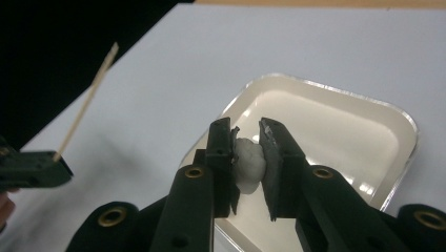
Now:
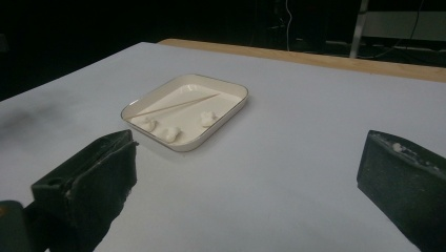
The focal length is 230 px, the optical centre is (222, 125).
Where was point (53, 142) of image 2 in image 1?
hidden
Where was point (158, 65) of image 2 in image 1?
[210, 48]
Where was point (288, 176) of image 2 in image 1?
out of view
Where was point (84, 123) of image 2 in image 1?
[132, 177]
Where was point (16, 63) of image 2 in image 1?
[53, 61]
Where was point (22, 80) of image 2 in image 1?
[65, 78]
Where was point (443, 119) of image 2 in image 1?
out of view
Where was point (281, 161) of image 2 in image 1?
out of view
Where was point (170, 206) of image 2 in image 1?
out of view
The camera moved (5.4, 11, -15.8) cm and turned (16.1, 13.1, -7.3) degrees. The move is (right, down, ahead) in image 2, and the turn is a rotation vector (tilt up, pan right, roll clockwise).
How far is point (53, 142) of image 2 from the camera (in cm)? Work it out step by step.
Match in image 1: hidden, so can't triangulate
Estimated depth ≈ 33.2 cm
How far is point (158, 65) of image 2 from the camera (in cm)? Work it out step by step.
Match in image 1: (210, 48)
Lens distortion: small
Corrected for the turn = (210, 48) rotated by (-16.1, -13.1, 7.3) degrees = (163, 110)
Disparity in y = 110 − 65 = 45 px
Pixels from centre = 110 − 125 = -15 px
Depth = (focal length × move down − pixels from centre × move ahead) / disparity = (230 × 11 − (-15) × (-15.8)) / 45 = (2530 − 237) / 45 = 2293 / 45 = 51.0 cm
